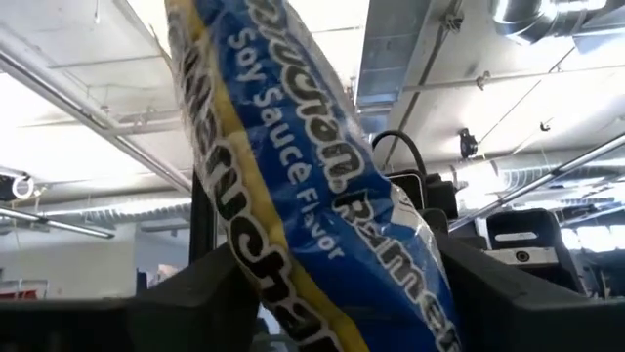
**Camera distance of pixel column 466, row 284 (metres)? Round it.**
0.07 metres.

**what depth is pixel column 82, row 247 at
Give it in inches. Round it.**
190 inches.

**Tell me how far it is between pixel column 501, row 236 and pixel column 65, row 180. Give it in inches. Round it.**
213 inches.

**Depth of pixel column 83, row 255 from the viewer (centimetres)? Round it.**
478 centimetres.

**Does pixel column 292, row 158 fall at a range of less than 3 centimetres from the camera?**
No.

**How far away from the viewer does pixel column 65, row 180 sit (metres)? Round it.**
4.33 metres.

